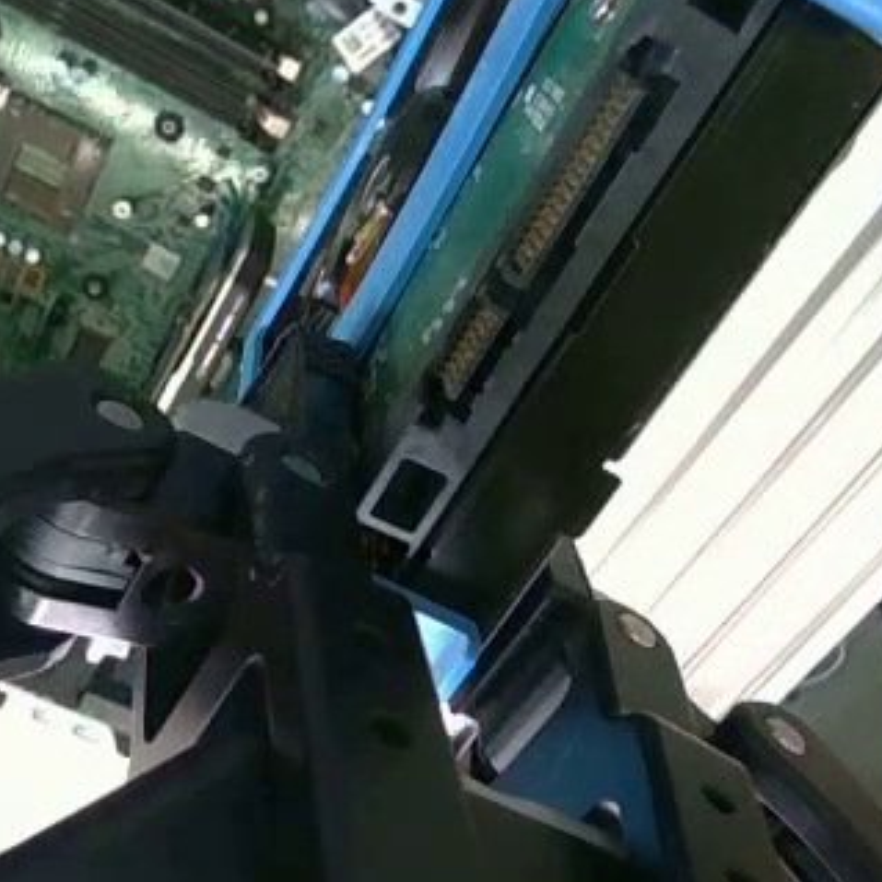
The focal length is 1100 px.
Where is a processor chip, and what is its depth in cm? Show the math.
Position in the image: (45, 161)
Opposite edges: (22, 209), (63, 118)
Size in the image = √((63 - 22)² + (209 - 118)²) = 100 px
Real size ≈ 4.0 cm
Depth = focal length × real size / size in the image = 1100 × 4.0 / 100 = 44.0 cm
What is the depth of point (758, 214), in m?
0.108
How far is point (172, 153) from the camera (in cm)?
42.7
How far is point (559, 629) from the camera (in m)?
0.128
